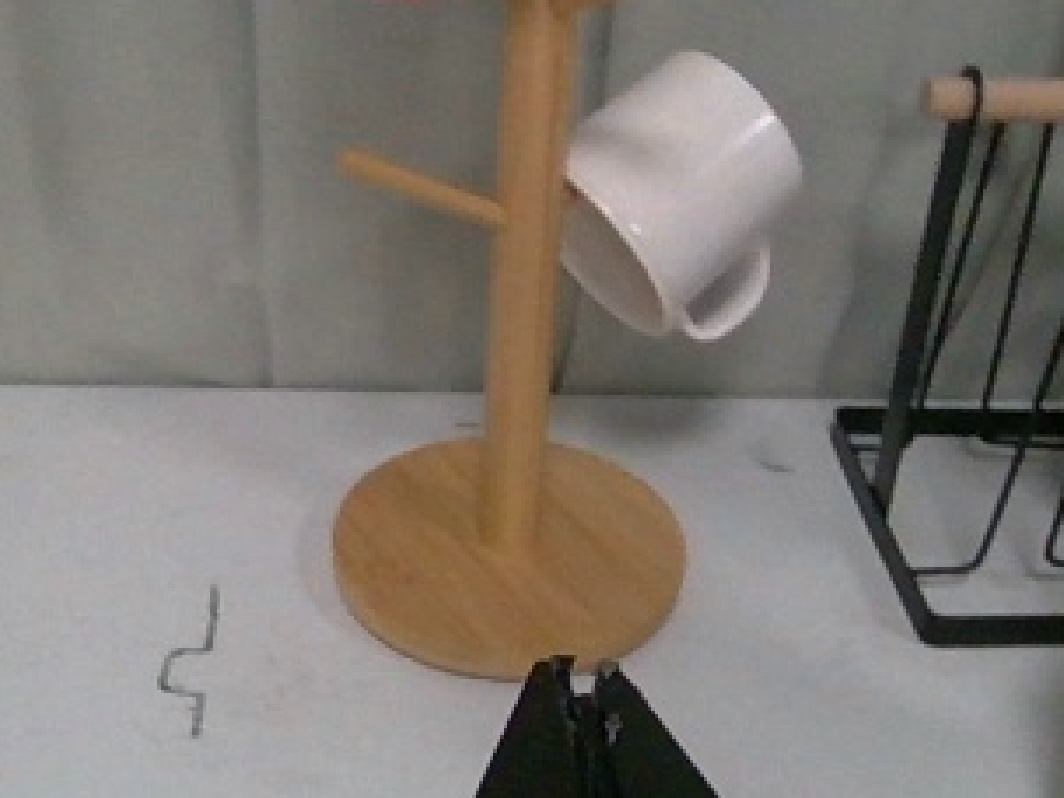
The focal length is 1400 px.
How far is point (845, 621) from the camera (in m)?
0.487
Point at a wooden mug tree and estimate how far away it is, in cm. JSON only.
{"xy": [498, 551], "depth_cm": 49.4}
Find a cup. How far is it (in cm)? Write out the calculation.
Location: (684, 166)
Edge pixels: (632, 328), (717, 62)
Span in pixels = √((717 − 632)² + (328 − 62)²) = 279 px
Actual span ≈ 9.1 cm
Distance from the camera = focal length × actual span ÷ span in pixels = 1400 × 9.1 ÷ 279 = 45.7 cm
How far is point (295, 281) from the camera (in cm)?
55.7
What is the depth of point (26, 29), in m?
0.490
